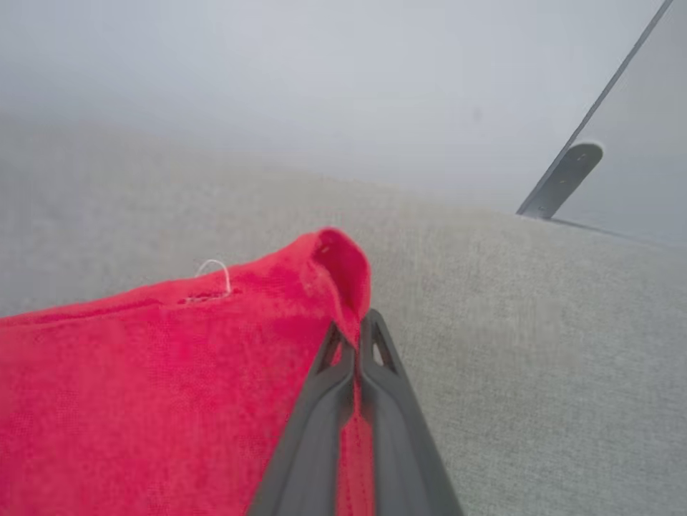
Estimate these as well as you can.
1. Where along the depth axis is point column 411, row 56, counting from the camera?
~32.6 centimetres
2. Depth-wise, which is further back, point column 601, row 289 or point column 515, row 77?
point column 515, row 77
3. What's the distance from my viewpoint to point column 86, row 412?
~17.6 centimetres
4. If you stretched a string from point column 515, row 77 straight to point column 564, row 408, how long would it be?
~28.6 centimetres
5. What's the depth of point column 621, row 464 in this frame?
~18.5 centimetres
